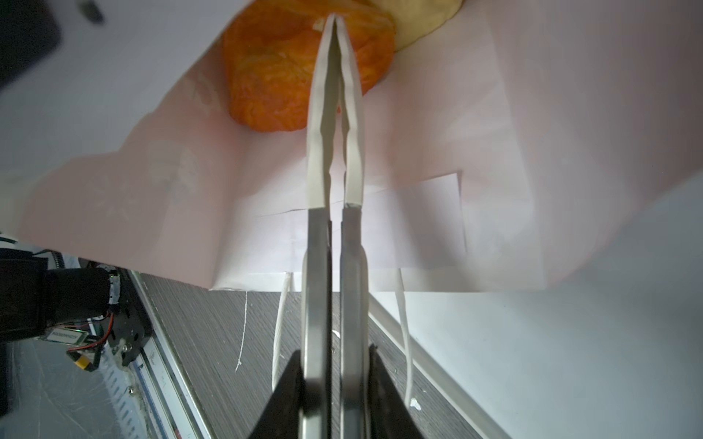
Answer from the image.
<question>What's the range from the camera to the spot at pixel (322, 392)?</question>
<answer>about 0.069 metres</answer>
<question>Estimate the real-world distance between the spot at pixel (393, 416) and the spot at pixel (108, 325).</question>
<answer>about 0.417 metres</answer>
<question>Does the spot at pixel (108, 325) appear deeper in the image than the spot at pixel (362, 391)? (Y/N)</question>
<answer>Y</answer>
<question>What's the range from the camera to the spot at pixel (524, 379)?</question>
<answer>about 0.160 metres</answer>
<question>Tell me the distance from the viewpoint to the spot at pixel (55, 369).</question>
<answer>about 0.395 metres</answer>
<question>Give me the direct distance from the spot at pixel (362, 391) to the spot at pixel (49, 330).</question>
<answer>about 0.411 metres</answer>
